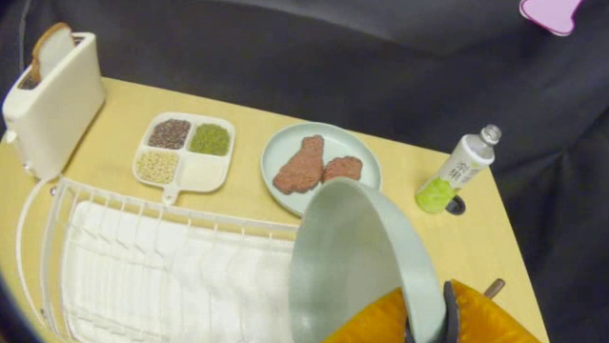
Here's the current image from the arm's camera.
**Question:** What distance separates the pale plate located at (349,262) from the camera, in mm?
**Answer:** Approximately 228 millimetres.

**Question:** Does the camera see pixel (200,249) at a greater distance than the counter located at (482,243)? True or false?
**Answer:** False.

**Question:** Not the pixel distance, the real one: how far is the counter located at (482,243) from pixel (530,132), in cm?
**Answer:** Approximately 45.3 centimetres.

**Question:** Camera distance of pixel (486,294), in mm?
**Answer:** Approximately 259 millimetres.

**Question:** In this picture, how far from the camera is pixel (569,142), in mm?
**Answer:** Approximately 659 millimetres.

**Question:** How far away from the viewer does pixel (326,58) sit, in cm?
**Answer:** Approximately 59.0 centimetres.

